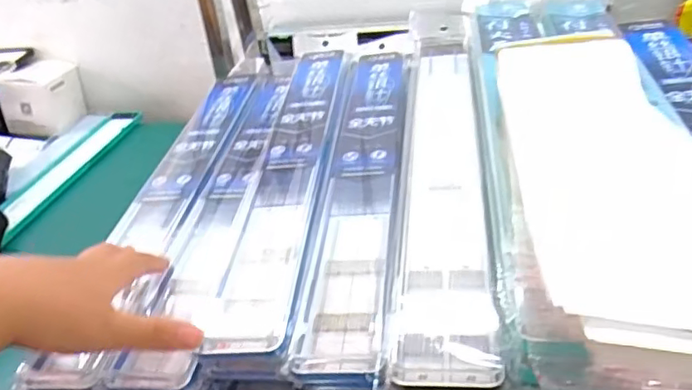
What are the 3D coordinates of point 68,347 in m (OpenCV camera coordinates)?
(-0.140, 0.077, 0.293)

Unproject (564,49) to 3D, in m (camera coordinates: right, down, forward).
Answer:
(0.153, -0.102, 0.406)

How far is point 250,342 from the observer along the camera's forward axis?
0.348 meters

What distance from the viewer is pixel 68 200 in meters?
0.783

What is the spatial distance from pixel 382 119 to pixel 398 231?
0.164m

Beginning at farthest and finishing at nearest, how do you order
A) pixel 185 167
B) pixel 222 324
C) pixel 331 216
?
1. pixel 185 167
2. pixel 331 216
3. pixel 222 324

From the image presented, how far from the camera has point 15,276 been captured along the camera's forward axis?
0.278m

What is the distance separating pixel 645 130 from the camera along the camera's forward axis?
359 mm

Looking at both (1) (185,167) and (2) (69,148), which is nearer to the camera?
(1) (185,167)

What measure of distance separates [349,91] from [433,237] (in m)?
0.256

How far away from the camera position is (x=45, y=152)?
918 millimetres

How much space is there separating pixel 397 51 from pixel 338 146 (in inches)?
8.71

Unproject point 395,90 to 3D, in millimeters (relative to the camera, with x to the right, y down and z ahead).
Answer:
(50, -105, 583)

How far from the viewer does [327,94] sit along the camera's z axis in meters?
0.588

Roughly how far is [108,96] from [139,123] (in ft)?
0.319

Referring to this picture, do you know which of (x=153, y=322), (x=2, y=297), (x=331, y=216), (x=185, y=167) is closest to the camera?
(x=2, y=297)

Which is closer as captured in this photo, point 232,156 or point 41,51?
point 232,156

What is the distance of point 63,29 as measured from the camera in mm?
969

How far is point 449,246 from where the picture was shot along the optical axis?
369 millimetres

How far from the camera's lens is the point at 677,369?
0.686 feet

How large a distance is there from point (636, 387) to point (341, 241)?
23.7 centimetres

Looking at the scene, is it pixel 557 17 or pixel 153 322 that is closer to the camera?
pixel 153 322

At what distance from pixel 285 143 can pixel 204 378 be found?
0.760 feet
